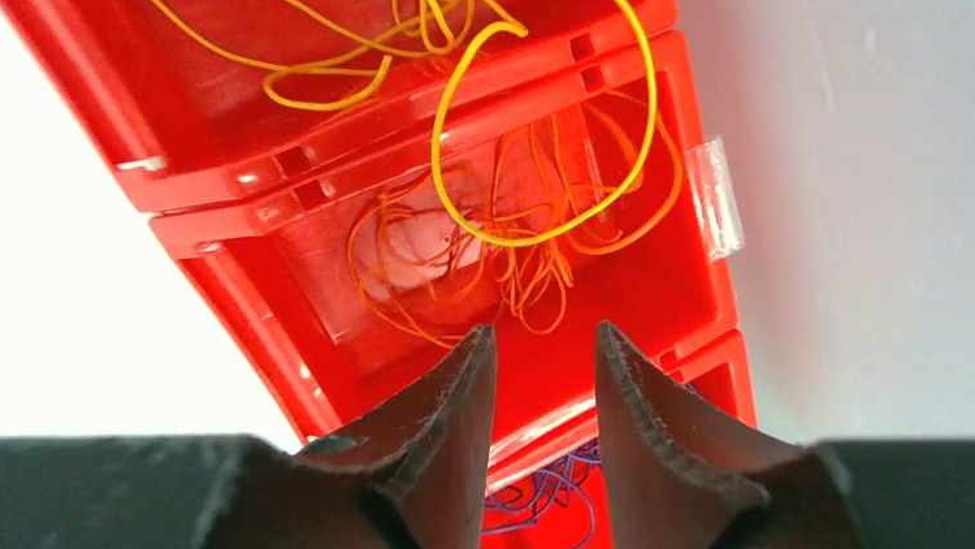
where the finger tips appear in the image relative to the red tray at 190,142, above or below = below
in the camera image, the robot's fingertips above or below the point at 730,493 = above
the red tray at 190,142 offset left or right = 117 mm to the left
